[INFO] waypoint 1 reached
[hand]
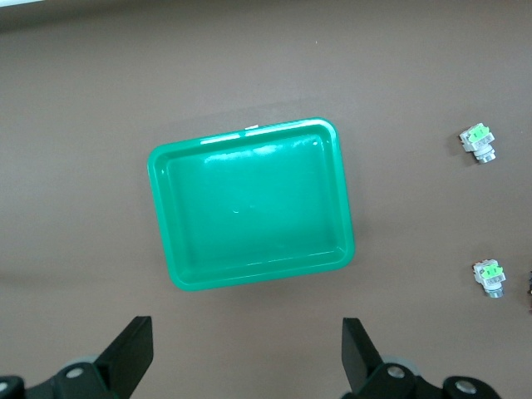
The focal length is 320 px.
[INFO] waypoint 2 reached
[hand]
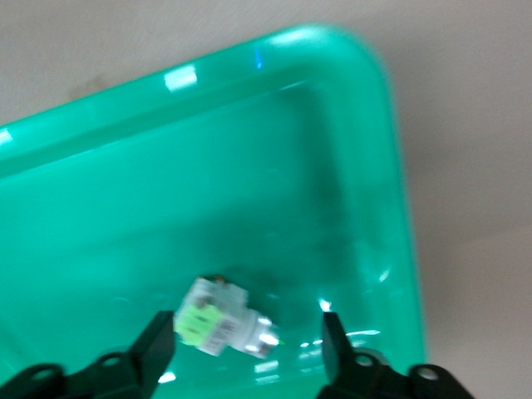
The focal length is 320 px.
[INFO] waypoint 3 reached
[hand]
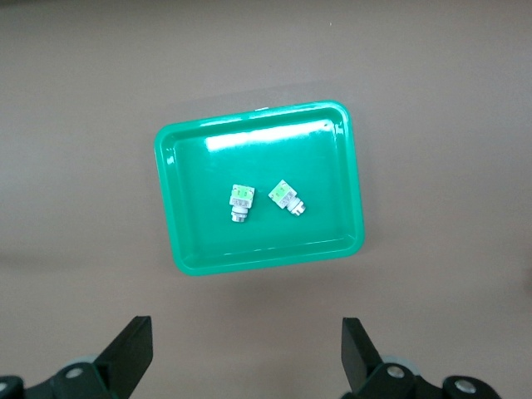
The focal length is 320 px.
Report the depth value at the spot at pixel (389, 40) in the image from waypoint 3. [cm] approx. 53.5 cm
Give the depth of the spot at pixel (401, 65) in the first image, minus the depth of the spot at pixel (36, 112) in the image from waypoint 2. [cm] 37.1 cm
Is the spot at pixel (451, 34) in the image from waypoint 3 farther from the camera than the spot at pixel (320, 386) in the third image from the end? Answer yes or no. no
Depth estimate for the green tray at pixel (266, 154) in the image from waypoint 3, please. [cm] approx. 56.7 cm
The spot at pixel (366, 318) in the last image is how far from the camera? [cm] approx. 59.8 cm
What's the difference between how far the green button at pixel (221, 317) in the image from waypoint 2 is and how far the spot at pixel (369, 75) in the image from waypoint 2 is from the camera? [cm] approx. 5.6 cm
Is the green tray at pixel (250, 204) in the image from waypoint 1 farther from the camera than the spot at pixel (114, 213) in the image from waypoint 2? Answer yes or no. yes
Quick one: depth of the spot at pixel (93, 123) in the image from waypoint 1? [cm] approx. 58.2 cm
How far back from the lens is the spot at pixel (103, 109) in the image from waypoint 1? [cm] approx. 57.8 cm
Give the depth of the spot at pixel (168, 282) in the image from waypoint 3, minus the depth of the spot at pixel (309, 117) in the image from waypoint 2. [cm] 42.5 cm
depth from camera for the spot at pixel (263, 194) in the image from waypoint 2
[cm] approx. 20.0 cm
